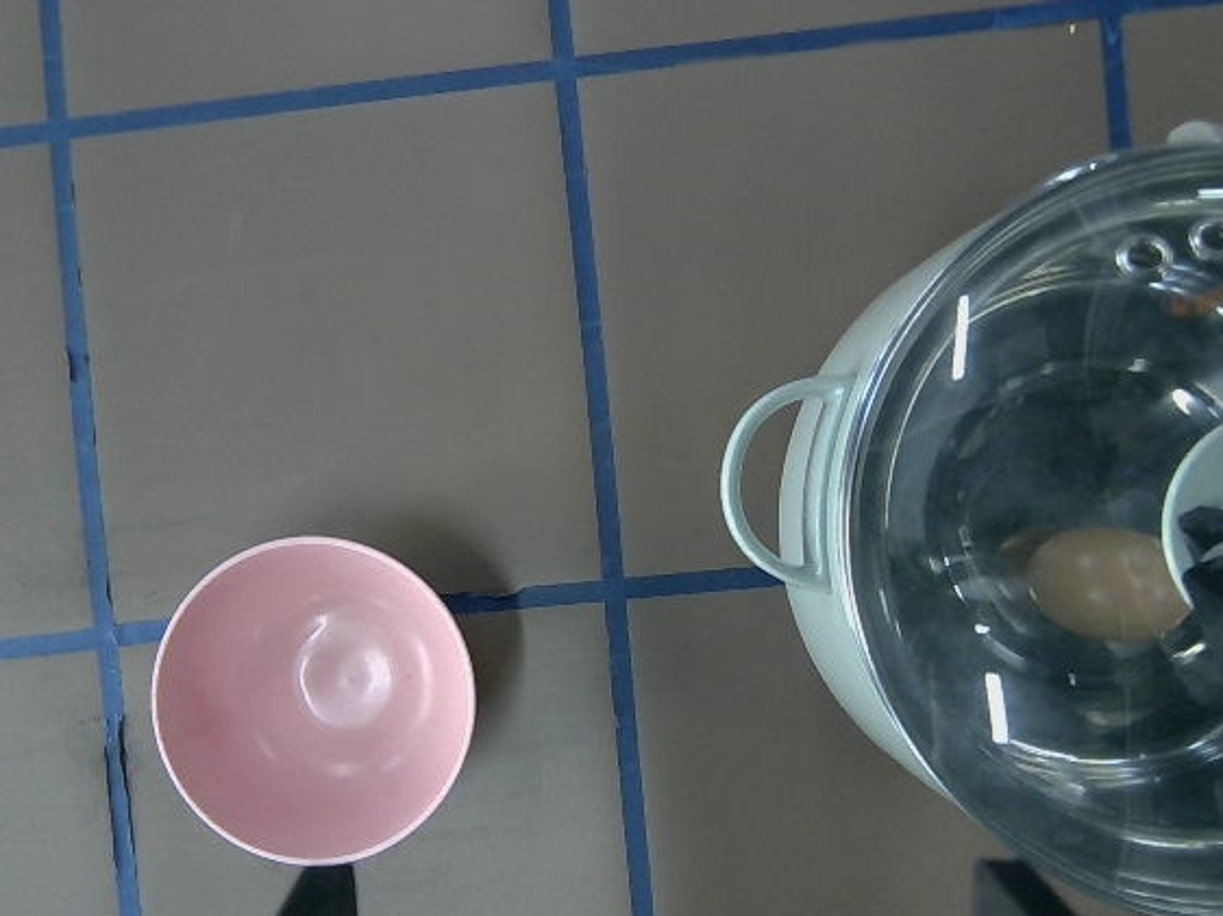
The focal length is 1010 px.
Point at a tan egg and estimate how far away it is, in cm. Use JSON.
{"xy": [1100, 582], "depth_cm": 37.1}
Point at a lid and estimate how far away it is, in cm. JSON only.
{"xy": [1123, 357], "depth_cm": 38.2}
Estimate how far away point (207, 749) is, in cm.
43.5
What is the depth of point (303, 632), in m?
0.459
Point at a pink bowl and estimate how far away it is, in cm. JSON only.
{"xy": [310, 669], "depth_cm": 45.9}
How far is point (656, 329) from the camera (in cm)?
45.7
